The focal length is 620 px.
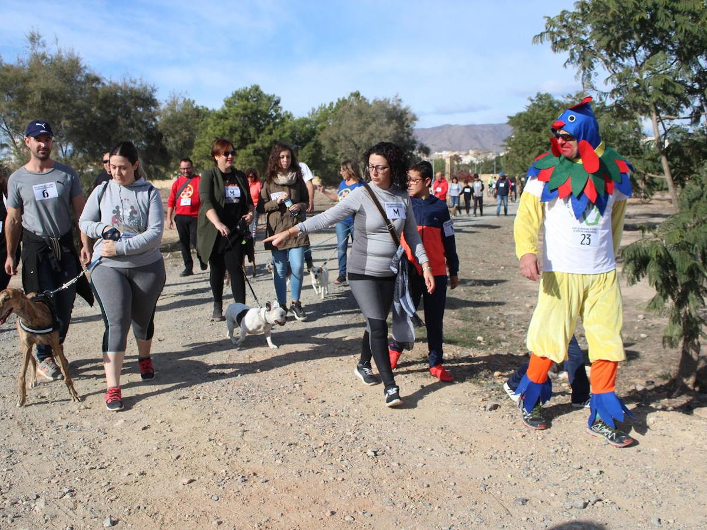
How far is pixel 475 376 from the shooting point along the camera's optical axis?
5661mm

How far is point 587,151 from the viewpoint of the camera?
157 inches

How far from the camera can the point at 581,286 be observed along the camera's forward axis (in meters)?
4.07

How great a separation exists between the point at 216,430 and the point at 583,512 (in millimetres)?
2442

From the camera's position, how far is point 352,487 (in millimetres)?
3608

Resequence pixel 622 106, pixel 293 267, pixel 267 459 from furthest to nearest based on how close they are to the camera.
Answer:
1. pixel 622 106
2. pixel 293 267
3. pixel 267 459

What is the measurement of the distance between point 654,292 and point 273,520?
9900 mm

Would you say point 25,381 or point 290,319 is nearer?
point 25,381

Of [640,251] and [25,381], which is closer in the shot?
[25,381]

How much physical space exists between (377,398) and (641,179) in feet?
33.1

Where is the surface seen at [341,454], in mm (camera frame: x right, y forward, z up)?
(-78, 4015, -1229)

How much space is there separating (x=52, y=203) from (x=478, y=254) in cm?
1175

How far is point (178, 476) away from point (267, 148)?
25353 millimetres

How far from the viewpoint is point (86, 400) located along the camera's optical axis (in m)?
5.00

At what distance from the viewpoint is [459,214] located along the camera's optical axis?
28.2 metres

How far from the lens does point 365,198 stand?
4.68m

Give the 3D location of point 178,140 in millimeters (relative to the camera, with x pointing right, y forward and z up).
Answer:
(-7100, 25042, 5047)

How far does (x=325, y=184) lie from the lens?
126 ft

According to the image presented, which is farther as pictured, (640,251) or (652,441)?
(640,251)

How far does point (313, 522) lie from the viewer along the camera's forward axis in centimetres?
326

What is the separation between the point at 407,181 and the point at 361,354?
5.02 feet

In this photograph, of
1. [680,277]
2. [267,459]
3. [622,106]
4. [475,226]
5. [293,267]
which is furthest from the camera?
[475,226]

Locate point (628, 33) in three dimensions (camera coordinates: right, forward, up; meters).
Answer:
(5.37, 12.18, 4.52)
